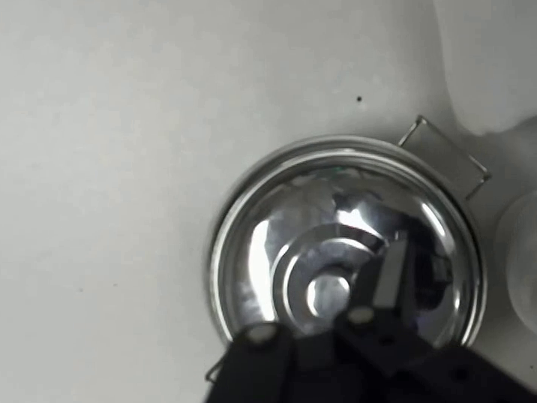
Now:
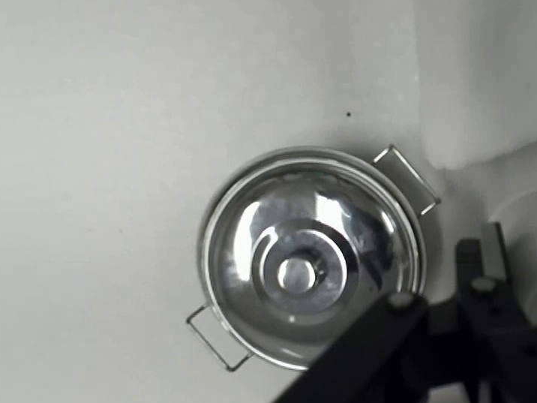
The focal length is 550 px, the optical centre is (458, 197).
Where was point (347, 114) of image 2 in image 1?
[357, 99]
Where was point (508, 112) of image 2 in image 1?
out of view
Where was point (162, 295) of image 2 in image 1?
[177, 350]
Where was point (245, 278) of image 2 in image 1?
[268, 310]
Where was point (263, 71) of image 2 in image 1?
[251, 65]
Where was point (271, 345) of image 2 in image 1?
hidden
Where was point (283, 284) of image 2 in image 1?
[314, 309]
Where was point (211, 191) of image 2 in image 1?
[210, 214]
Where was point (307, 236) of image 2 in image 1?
[334, 247]
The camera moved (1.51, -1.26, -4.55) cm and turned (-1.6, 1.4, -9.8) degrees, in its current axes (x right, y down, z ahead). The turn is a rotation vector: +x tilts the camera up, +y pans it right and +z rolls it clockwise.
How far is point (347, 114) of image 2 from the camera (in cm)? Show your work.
In image 1: (357, 99)
Lens distortion: small
Without the rotation = (357, 99) rotated by (1.6, -1.4, 9.8) degrees = (362, 66)
Disparity in y = 66 - 114 = -48 px
Pixels from centre = 66 - 197 = -131 px
Depth = (focal length * move down - pixels from centre * move ahead) / disparity = (550 * (-1.26) - (-131) * (-4.55)) / (-48) = (-693 - 596.05) / (-48) = -1289.05 / (-48) = 26.9 cm
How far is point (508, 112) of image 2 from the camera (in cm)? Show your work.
In image 1: out of view, so can't triangulate
Depth ~ 22.2 cm
